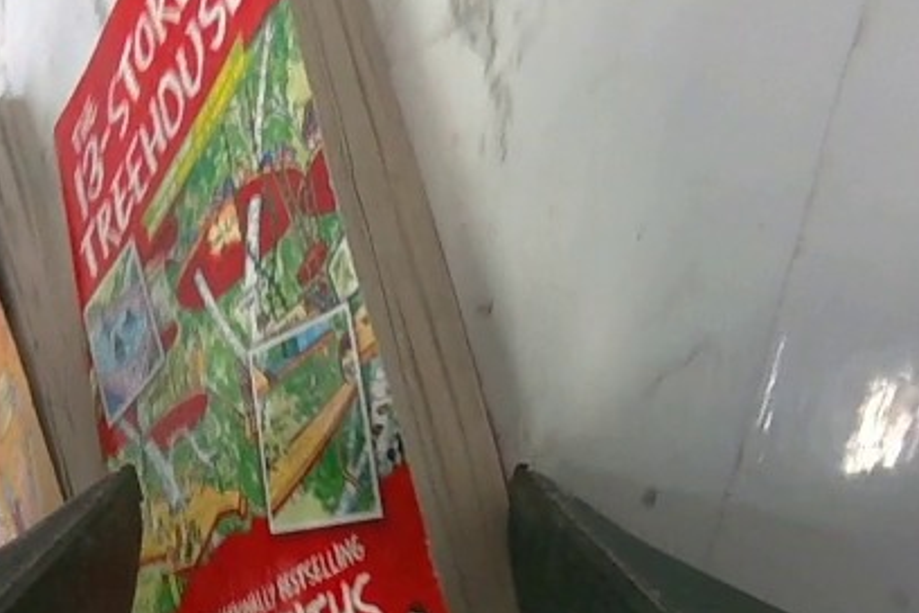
> Tell me the along-axis distance from the gripper's tips to the book seen at (289,395). No need to be exact. Tell me briefly.
1 inch along the approach axis.
